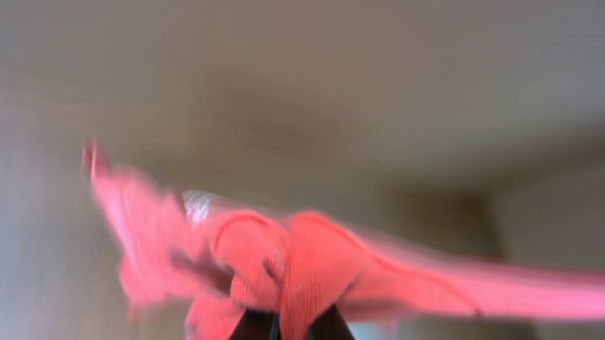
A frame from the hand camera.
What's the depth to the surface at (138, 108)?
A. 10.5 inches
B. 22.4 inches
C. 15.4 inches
B. 22.4 inches
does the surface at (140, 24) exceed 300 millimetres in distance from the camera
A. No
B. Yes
B. Yes
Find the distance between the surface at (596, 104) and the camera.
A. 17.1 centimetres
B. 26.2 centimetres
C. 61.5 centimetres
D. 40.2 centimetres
C. 61.5 centimetres
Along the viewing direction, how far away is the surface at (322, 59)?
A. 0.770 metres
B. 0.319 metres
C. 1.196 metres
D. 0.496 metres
D. 0.496 metres
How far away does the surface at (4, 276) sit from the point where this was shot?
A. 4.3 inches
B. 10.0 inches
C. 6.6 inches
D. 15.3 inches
D. 15.3 inches
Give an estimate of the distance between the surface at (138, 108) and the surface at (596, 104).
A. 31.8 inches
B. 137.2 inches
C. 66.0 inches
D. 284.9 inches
A. 31.8 inches
